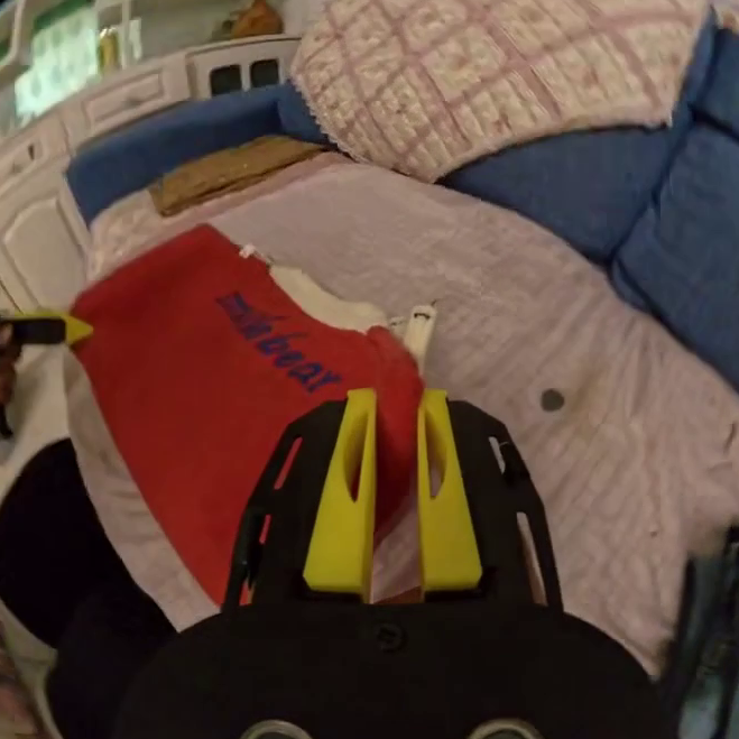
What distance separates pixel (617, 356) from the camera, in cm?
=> about 59 cm
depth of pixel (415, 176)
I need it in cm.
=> about 111 cm
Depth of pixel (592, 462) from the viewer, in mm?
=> about 450 mm
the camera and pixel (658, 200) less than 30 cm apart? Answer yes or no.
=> no
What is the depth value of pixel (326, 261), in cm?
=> about 82 cm
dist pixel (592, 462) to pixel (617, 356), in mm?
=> about 302 mm
